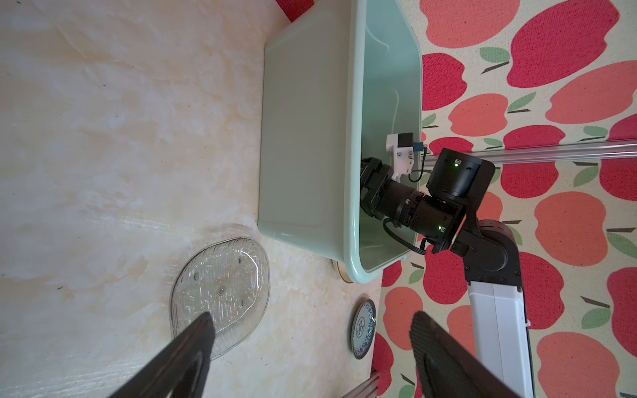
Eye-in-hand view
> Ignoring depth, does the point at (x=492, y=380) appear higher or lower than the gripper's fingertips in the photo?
lower
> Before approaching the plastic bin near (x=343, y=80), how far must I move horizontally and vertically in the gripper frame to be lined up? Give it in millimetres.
right: 36 millimetres and up: 83 millimetres
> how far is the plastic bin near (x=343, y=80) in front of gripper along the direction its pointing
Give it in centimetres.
approx. 20.7 centimetres
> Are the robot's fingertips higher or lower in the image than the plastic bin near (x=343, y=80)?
lower
